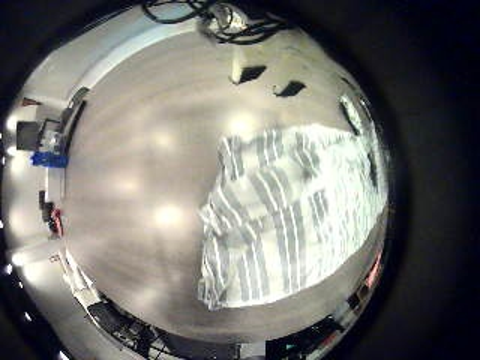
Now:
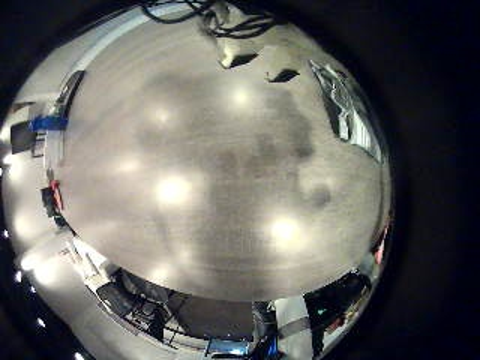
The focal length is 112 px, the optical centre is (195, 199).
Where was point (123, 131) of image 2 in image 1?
[120, 233]
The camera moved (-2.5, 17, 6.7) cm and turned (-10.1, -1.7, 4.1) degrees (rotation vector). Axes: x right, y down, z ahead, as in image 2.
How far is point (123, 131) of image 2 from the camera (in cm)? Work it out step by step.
Same point in image 1: (120, 233)
Lens distortion: too large to triangulate
Depth ≈ 15.9 cm
